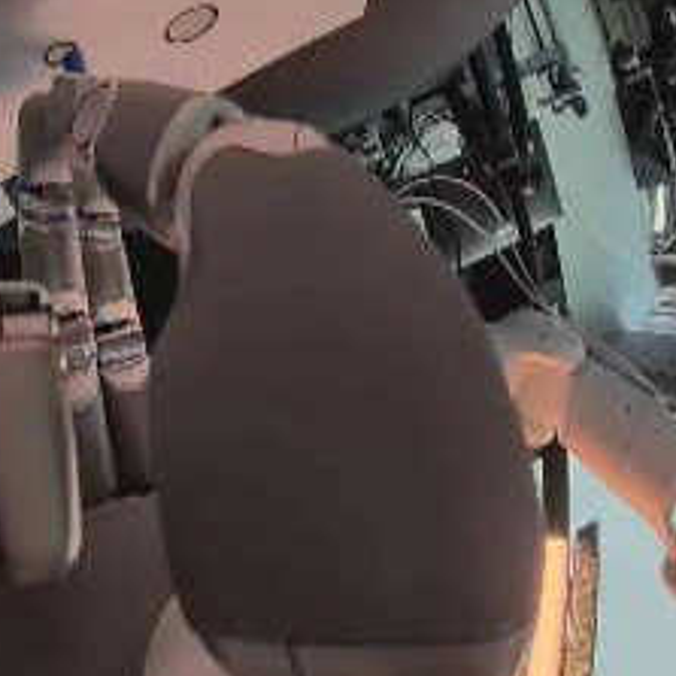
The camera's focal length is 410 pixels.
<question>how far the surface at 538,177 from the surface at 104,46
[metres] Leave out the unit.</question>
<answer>0.668</answer>
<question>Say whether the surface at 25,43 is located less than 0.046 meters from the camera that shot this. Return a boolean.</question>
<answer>False</answer>
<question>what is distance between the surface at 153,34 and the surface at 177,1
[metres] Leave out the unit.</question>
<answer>0.017</answer>
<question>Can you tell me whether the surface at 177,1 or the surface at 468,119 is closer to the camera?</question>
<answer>surface at 177,1</answer>
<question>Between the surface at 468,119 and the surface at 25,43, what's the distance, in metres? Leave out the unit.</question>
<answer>0.682</answer>
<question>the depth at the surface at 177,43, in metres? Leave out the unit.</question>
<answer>0.136</answer>
